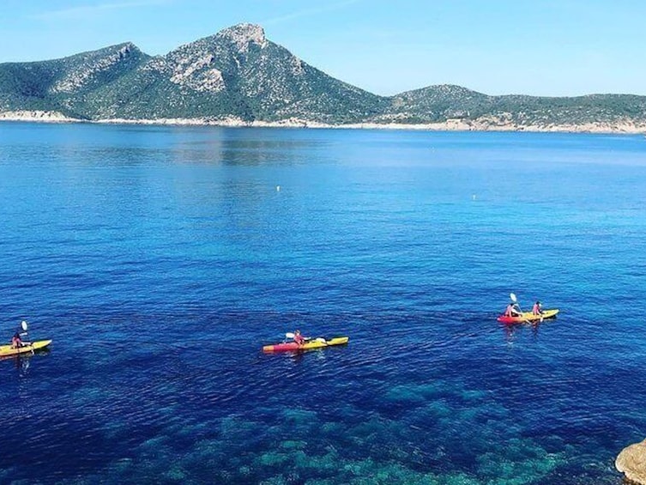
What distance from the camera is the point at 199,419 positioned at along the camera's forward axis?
49.4m

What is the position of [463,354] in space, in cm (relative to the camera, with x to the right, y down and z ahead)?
(1538, 1222, 6409)

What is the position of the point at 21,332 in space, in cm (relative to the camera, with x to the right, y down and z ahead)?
(-3396, 1015, 6580)

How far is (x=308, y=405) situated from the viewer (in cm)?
5255

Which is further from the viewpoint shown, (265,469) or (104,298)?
(104,298)

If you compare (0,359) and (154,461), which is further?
(0,359)

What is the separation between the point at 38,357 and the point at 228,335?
19804 millimetres

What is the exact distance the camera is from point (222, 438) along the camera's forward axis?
46.9m

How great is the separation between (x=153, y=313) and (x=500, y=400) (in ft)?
137

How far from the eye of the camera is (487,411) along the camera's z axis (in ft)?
171

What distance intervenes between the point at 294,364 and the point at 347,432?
47.1 ft

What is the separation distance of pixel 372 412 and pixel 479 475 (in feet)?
36.5

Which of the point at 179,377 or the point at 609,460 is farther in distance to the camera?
the point at 179,377

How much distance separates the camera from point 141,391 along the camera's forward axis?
53646 millimetres

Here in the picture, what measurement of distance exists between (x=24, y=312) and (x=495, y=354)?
56.3 meters

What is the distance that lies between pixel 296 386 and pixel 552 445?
23.1 meters

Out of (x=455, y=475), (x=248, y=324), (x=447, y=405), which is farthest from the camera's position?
(x=248, y=324)

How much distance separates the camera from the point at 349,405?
5244 cm

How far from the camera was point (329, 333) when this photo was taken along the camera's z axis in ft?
225

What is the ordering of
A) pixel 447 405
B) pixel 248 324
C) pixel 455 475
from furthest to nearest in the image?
pixel 248 324, pixel 447 405, pixel 455 475

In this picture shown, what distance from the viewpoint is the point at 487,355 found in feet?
211

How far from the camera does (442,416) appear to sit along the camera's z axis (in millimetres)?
50955

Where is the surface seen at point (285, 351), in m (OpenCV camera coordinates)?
(-4.09, 11.84, 63.52)
